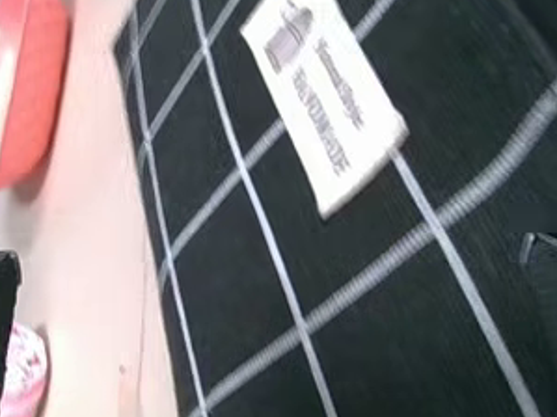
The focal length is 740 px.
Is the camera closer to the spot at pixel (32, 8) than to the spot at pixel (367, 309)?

no

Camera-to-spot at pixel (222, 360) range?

Looking through the camera, the spot at pixel (222, 360) is about 182 mm away.

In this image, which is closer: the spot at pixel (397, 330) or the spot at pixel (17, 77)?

In the comparison between the spot at pixel (397, 330) and the spot at pixel (17, 77), the closer to the camera is the spot at pixel (397, 330).

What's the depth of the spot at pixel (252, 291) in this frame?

The distance from the camera to the spot at pixel (252, 291) comes out to 176 mm.

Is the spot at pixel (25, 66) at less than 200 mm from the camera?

no

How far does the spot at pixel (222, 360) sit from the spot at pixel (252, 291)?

As the crow flies, the spot at pixel (252, 291) to the spot at pixel (222, 360) is 21 mm.

